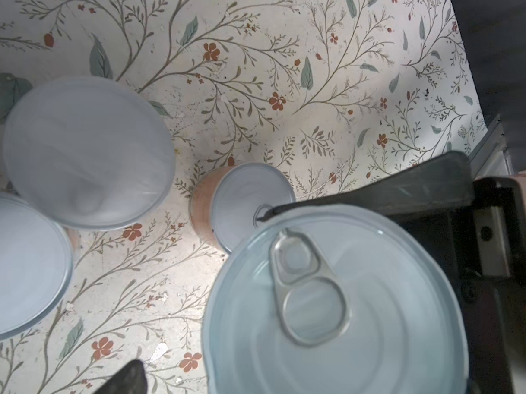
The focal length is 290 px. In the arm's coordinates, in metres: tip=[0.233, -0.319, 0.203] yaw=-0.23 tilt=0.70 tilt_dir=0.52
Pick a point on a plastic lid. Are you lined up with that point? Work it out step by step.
Plastic lid: at (87, 146)
Going straight down, the gripper lands at: (170, 269)
Error right in the picture ≈ -0.056 m
Error up in the picture ≈ 0.079 m
Picture right, in the arm's axes = (cos(yaw), sin(yaw)) = (cos(-0.23), sin(-0.23)) = (0.974, -0.228)
Picture up, in the arm's axes = (-sin(yaw), cos(yaw)) = (0.228, 0.974)
Move = error right · picture right + error up · picture up = -0.056 · (0.974, -0.228) + 0.079 · (0.228, 0.974) = (-0.037, 0.090) m
Goal = tip + move = (0.233, -0.319) + (-0.037, 0.090) = (0.196, -0.229) m
Distance to move = √((-0.037)² + 0.090²) = 0.097 m
Lined up (within 0.02 m)? 0.097 ≥ 0.02, so no
